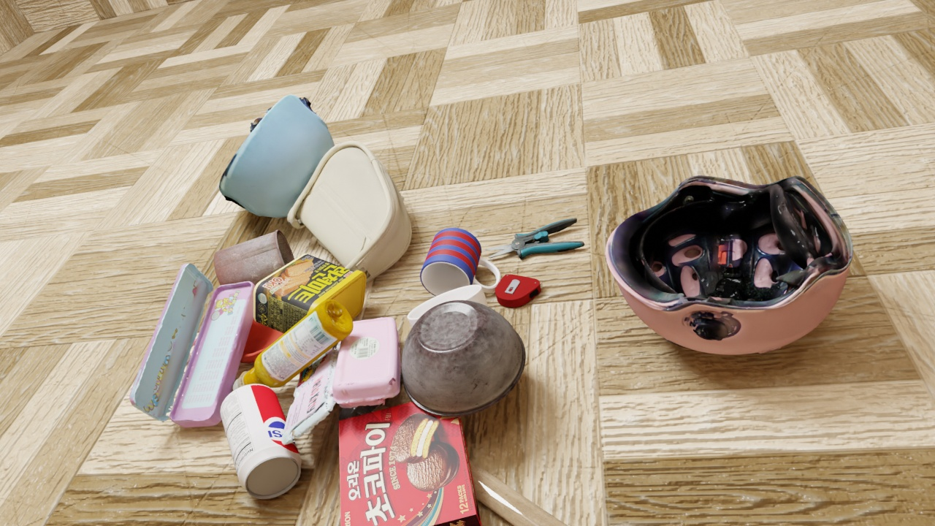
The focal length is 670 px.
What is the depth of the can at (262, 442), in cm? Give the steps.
Opposite edges: (245, 385), (277, 497)
Actual size ≈ 13.8 cm
Apparent size = √((277 − 245)² + (497 − 385)²) = 116 px
Depth = focal length × actual size / apparent size = 670 × 13.8 / 116 = 79.7 cm
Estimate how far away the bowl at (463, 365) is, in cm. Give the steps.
Opposite edges: (401, 358), (525, 358)
Actual size ≈ 13.9 cm
Apparent size = 525 − 401 = 124 px
Depth = focal length × actual size / apparent size = 670 × 13.9 / 124 = 75.1 cm
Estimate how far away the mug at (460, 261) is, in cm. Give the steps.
Opposite edges: (419, 274), (500, 274)
Actual size ≈ 11.7 cm
Apparent size = 500 − 419 = 81 px
Depth = focal length × actual size / apparent size = 670 × 11.7 / 81 = 96.8 cm
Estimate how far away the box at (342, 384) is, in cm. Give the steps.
Opposite edges: (393, 318), (283, 442)
Actual size ≈ 20.3 cm
Apparent size = √((393 − 283)² + (442 − 318)²) = 166 px
Depth = focal length × actual size / apparent size = 670 × 20.3 / 166 = 81.9 cm
